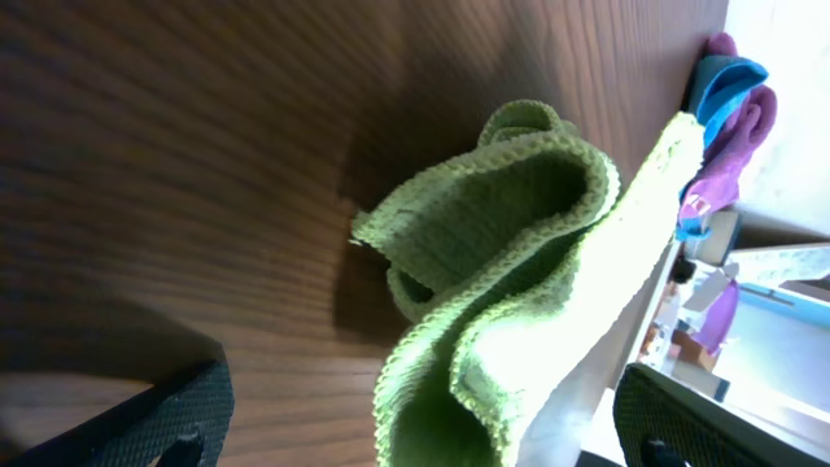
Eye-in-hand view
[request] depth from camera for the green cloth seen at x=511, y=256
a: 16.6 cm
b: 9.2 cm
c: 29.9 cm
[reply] b
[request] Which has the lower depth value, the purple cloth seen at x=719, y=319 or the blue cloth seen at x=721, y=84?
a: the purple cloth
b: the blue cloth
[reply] b
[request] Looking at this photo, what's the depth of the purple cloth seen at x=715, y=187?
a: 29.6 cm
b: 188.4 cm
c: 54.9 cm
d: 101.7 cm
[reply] c
